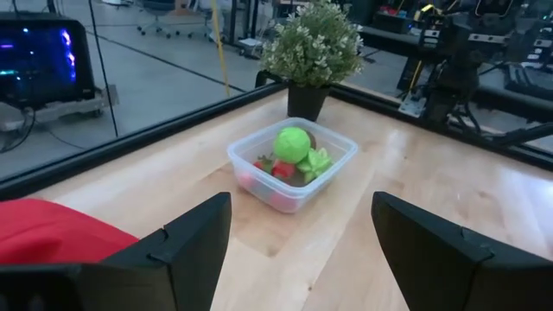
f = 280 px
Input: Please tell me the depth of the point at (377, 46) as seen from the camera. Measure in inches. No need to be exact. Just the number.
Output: 40
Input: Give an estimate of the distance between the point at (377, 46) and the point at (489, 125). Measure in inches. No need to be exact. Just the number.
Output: 20
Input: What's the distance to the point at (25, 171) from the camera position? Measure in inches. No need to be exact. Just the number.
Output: 12
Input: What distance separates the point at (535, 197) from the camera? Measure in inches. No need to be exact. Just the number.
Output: 18
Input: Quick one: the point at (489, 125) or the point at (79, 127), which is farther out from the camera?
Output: point at (79, 127)
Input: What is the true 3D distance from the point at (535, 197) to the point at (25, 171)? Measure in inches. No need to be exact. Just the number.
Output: 29
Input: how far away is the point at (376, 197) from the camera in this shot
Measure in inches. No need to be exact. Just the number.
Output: 4
